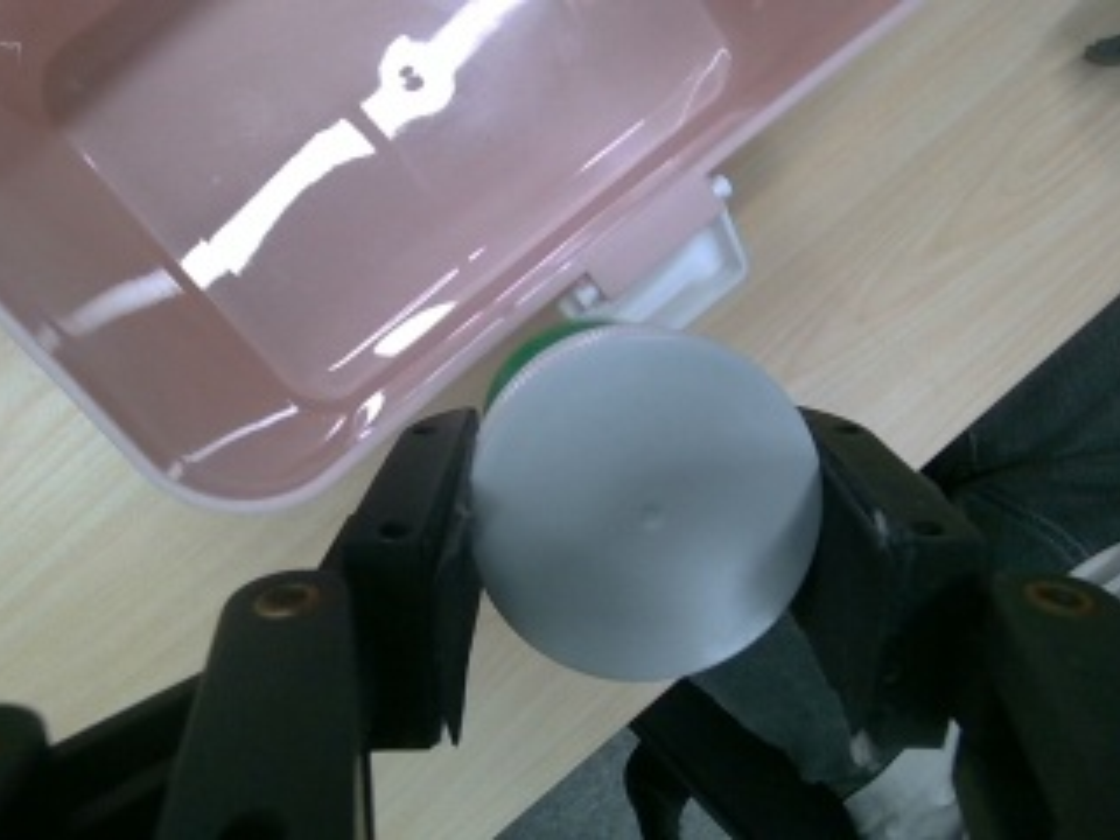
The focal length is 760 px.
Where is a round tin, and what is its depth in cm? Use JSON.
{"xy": [638, 526], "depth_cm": 8.5}
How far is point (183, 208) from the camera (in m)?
0.253
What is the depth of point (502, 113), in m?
0.268
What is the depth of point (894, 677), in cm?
7.4
